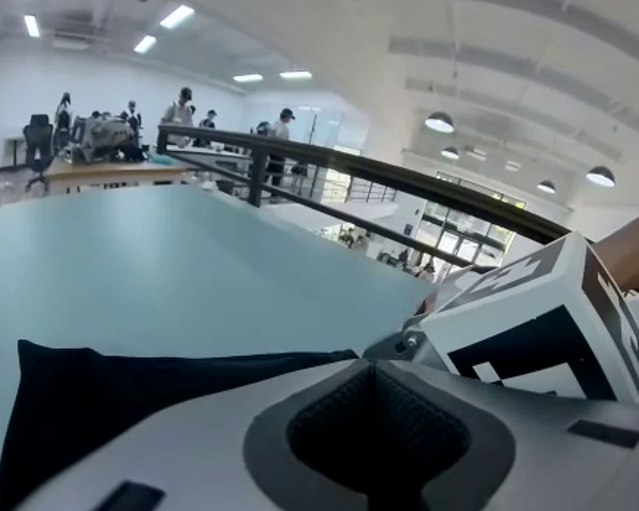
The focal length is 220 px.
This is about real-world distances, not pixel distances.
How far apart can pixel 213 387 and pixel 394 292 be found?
38.7 cm

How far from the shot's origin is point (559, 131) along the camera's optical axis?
2680mm

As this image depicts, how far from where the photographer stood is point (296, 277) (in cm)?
44.6

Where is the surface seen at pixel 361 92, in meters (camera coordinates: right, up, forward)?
(0.679, 3.167, 3.652)

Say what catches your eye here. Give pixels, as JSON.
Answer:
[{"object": "black cloth", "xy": [81, 404]}, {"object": "bag", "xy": [117, 393]}]

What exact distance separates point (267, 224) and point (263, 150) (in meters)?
0.542

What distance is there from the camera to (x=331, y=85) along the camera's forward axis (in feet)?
10.472

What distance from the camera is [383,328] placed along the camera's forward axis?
1.133 ft

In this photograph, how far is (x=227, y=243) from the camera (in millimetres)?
517

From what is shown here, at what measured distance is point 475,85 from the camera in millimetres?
3161

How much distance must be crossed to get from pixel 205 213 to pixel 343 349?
59.2 centimetres

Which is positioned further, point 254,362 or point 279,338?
point 279,338

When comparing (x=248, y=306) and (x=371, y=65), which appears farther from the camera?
(x=371, y=65)

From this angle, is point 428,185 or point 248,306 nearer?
point 248,306

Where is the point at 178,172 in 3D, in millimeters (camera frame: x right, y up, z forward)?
(-912, 511, 1294)

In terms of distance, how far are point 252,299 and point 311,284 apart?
118 millimetres

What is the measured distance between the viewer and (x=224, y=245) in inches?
19.90

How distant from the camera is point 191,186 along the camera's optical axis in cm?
90.4
